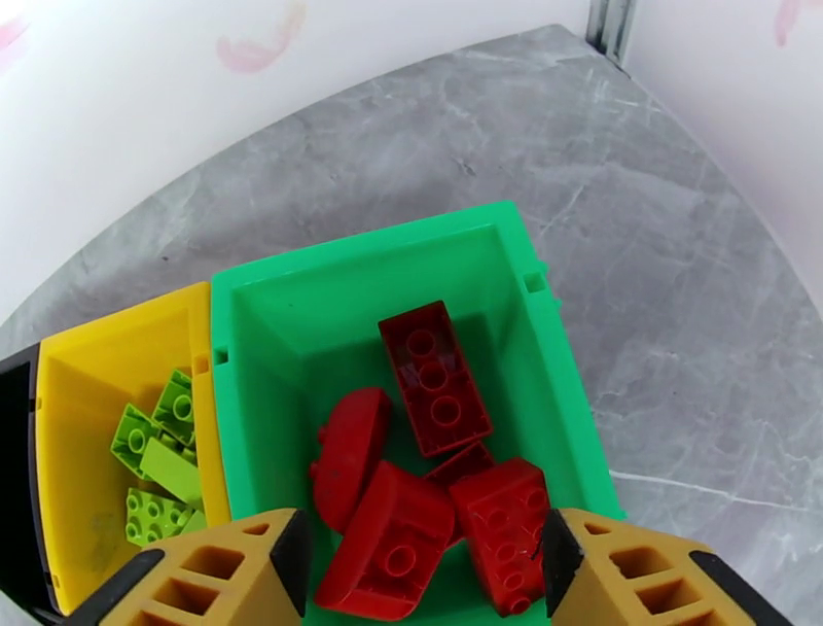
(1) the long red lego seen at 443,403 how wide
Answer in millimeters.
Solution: Roughly 30 mm.
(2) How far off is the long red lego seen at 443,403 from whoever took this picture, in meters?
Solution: About 0.183 m.
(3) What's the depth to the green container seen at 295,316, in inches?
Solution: About 7.0 in.
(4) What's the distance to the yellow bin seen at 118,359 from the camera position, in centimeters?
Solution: Roughly 17.2 cm.
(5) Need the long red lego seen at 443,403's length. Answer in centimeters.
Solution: I'd say 6.4 cm.
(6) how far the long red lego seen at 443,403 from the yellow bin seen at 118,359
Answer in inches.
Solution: Looks like 6.3 in.
